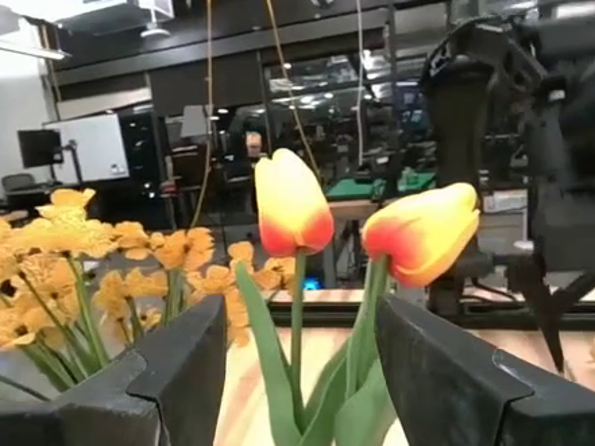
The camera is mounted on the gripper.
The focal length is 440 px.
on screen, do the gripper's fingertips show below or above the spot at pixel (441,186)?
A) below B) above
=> A
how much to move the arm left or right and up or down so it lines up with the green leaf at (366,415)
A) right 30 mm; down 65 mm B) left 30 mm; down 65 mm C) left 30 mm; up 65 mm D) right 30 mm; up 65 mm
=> A
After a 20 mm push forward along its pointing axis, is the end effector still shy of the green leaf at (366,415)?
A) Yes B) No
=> A
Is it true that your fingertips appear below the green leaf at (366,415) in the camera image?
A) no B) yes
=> A
